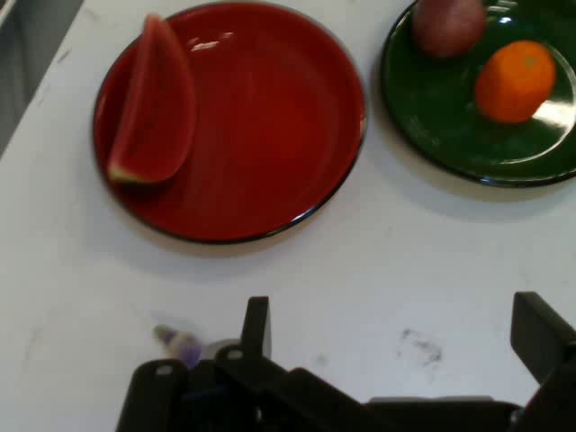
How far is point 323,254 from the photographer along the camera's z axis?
0.472 m

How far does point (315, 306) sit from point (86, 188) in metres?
0.238

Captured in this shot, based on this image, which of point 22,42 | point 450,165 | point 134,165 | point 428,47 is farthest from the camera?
point 22,42

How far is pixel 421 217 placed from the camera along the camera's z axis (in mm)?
481

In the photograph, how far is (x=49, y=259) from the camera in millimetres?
481

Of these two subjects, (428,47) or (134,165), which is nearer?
(134,165)

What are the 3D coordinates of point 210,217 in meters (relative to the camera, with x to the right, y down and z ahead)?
(-0.069, 0.002, 0.480)

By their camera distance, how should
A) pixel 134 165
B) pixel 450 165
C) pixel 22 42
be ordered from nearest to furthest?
pixel 134 165 → pixel 450 165 → pixel 22 42

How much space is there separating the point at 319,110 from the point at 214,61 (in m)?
0.118

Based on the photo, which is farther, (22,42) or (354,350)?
(22,42)

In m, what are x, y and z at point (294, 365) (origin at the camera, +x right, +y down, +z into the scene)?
(0.005, 0.121, 0.437)

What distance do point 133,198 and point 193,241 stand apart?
0.069 meters

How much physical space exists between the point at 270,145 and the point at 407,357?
8.80 inches

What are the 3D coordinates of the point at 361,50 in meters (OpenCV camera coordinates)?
(0.073, -0.166, 0.551)

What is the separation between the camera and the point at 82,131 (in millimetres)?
529

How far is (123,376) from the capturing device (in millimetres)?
441

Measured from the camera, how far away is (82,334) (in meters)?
0.455

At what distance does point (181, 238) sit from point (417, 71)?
28.1 cm

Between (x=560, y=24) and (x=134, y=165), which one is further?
(x=560, y=24)

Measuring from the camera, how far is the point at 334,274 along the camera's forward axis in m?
0.464

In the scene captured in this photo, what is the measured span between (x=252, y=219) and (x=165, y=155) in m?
0.092

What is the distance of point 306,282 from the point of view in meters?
0.463

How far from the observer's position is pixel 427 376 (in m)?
0.430
